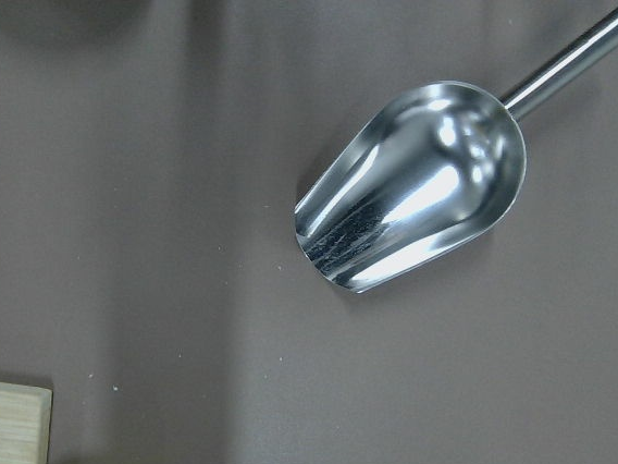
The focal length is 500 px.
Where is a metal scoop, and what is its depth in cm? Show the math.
Location: (430, 174)
Opposite edges: (442, 81), (506, 210)
Apparent size = sqrt((506 - 442)**2 + (210 - 81)**2) = 144 px
Actual size ~ 8.6 cm
Depth = focal length * actual size / apparent size = 500 * 8.6 / 144 = 29.9 cm
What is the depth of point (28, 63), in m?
0.350
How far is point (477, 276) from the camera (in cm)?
34.3
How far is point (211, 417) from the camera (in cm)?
35.4
